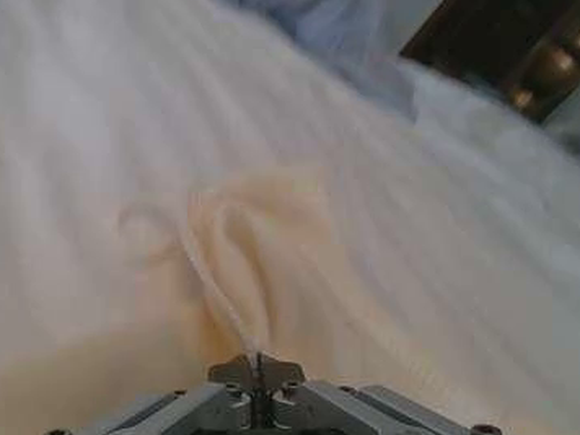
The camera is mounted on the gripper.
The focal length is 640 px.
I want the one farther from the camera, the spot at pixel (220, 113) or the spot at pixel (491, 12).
spot at pixel (491, 12)
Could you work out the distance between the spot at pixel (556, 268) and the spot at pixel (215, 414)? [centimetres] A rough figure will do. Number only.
68
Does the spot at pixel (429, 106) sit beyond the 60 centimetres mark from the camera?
yes
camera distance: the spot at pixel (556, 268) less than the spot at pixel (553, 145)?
yes
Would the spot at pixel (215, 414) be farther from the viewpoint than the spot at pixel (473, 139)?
no
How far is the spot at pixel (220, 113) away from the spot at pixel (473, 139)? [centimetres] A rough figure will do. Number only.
89
